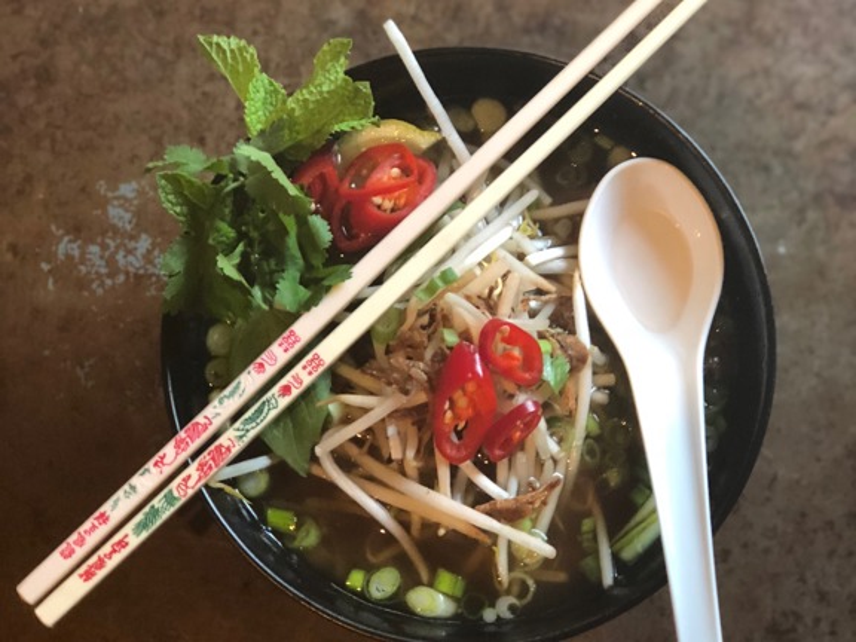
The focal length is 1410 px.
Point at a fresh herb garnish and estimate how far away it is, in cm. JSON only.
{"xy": [262, 217], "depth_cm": 43.1}
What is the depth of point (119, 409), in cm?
50.7
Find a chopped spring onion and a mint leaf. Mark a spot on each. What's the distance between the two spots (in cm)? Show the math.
Chopped spring onion: pixel (638, 532), depth: about 45.9 cm
Mint leaf: pixel (320, 107), depth: about 43.5 cm
Offset across the image: about 16.8 cm
Depth offset = 45.9 - 43.5 = 2.4 cm
Straight-line distance = sqrt(offset across the image^2 + depth offset^2) = sqrt(16.8^2 + 2.4^2) = 17.0 cm
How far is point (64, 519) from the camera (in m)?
0.50
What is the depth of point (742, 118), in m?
0.51
